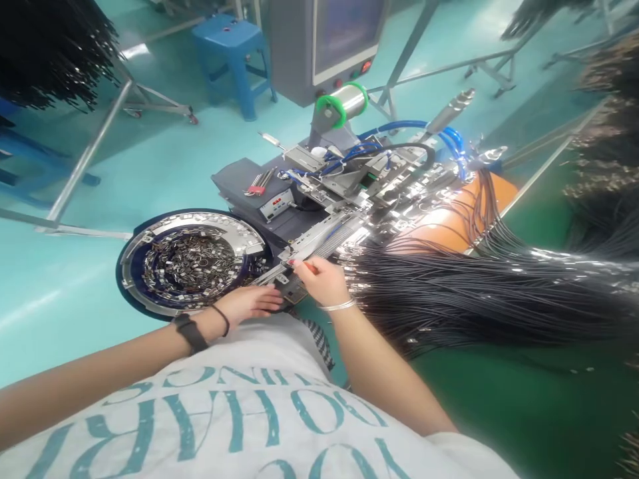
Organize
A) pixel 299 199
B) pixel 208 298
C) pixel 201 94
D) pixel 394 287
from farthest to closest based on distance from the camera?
1. pixel 201 94
2. pixel 299 199
3. pixel 394 287
4. pixel 208 298

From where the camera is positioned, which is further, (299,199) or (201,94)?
(201,94)

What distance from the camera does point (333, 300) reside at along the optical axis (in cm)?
32.9

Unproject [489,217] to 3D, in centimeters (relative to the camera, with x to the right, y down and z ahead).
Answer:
(43.8, -7.8, 57.5)

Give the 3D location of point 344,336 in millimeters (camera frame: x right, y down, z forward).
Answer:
(35, 185, 306)

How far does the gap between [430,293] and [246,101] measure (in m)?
1.862

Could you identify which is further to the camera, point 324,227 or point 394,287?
point 324,227

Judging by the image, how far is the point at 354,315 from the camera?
0.318 meters

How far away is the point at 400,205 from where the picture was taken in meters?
0.524

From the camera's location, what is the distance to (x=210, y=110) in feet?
4.659

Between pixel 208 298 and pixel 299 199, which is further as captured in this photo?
pixel 299 199

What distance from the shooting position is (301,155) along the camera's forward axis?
51.0 cm

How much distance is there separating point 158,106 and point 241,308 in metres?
1.872

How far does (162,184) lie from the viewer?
1510mm

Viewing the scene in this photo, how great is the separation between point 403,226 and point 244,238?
0.329 metres

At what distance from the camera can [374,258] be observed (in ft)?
1.590

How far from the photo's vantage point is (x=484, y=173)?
1.925ft

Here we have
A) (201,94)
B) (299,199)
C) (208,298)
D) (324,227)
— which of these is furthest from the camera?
(201,94)

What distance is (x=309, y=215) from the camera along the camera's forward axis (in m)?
0.644

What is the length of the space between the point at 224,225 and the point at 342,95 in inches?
14.60

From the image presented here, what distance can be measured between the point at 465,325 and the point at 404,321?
11.2cm

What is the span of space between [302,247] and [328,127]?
31.0 cm

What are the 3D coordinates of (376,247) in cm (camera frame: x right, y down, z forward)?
(13.1, 2.6, 49.9)
